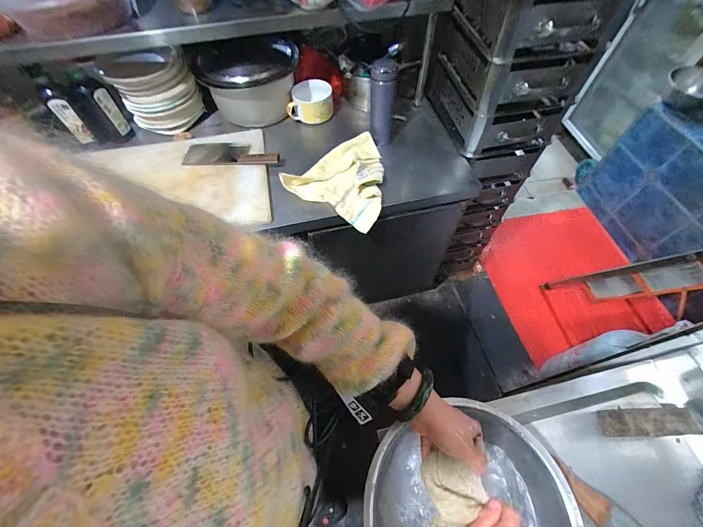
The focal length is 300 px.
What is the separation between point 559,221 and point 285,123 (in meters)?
1.829

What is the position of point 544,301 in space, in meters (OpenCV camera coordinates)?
(1.138, 0.225, 1.763)

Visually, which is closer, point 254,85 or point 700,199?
point 254,85

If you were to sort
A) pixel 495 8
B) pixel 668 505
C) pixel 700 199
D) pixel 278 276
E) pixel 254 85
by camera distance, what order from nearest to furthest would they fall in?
pixel 278 276
pixel 668 505
pixel 495 8
pixel 254 85
pixel 700 199

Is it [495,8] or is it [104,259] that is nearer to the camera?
[104,259]

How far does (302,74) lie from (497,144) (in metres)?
0.681

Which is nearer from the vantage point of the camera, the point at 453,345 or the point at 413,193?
the point at 413,193

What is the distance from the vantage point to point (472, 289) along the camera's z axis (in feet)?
5.135

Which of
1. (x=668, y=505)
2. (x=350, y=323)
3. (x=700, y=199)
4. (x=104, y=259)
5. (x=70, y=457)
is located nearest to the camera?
(x=70, y=457)

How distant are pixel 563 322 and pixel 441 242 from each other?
1163 millimetres

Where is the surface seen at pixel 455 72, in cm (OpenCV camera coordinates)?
(30.9, -56.8, 88.8)

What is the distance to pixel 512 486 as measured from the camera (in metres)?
0.484

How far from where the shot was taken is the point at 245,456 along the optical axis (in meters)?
0.218

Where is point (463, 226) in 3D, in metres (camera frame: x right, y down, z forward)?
(0.449, -0.146, 1.194)

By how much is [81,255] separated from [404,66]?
3.620ft

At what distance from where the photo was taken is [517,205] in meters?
2.007

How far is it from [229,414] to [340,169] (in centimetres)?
78.8

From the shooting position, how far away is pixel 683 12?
65.22 inches

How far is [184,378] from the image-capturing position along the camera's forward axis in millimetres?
197

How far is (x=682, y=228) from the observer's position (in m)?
1.516

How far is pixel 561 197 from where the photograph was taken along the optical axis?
2081 millimetres

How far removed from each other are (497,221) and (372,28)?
2.756 feet

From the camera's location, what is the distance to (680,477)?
1.643 feet
